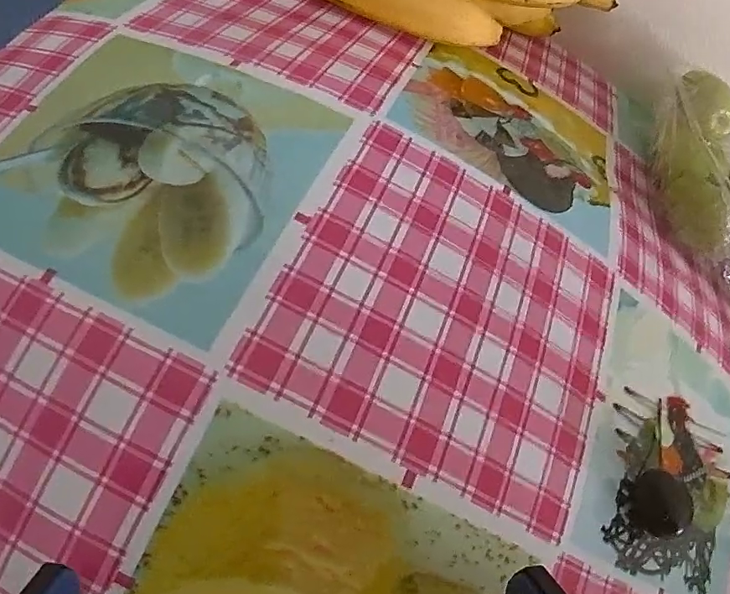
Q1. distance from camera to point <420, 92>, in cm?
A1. 22.5 cm.

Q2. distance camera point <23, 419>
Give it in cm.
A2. 11.2 cm.

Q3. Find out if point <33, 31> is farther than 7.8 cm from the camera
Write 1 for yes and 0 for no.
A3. 1

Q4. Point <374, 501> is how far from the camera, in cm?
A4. 13.3 cm.

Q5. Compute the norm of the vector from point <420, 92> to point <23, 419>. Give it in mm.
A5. 205 mm.

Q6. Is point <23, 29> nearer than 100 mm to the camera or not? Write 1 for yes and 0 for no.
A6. 0

